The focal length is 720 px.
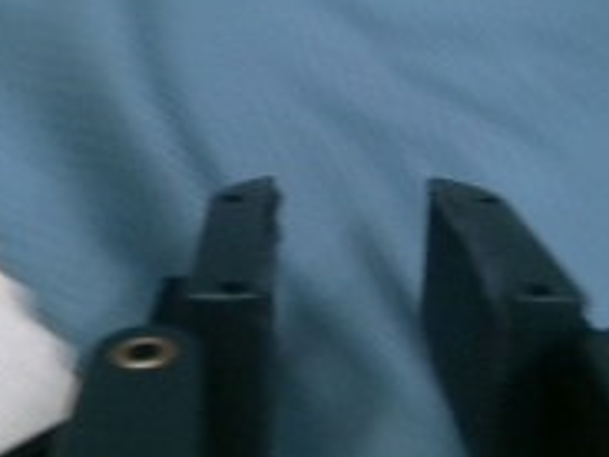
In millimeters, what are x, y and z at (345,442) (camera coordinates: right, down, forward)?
(7, 35, 120)

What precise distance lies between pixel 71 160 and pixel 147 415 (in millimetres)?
85

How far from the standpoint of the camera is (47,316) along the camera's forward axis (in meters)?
0.12

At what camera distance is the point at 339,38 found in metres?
0.16

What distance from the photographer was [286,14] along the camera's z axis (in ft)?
0.52

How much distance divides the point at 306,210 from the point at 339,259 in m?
0.01

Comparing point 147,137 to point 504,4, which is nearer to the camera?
point 147,137

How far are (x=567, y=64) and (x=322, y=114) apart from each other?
57 millimetres

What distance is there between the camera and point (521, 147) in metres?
0.15

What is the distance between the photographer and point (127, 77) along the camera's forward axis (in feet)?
0.48

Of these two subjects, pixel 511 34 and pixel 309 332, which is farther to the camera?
pixel 511 34

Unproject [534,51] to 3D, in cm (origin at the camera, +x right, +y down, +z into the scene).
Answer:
(5.1, -3.9, 16.0)

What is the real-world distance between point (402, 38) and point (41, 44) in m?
0.08

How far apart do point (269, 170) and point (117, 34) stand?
0.154 feet

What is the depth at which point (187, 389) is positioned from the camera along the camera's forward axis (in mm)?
69

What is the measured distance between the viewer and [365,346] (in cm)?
12.6

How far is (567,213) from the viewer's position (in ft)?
0.45

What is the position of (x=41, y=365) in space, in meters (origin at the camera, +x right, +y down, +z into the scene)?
(-0.045, 0.023, 0.121)

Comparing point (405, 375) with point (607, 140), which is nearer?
point (405, 375)

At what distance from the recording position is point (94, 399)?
0.217ft

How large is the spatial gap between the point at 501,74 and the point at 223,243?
92 mm
